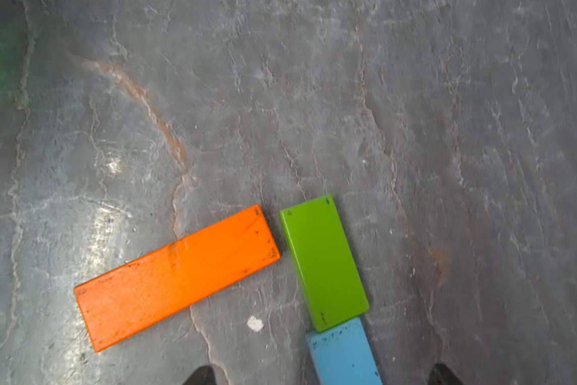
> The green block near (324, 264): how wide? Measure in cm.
about 3.0 cm
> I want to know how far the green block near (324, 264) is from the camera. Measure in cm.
about 17.5 cm
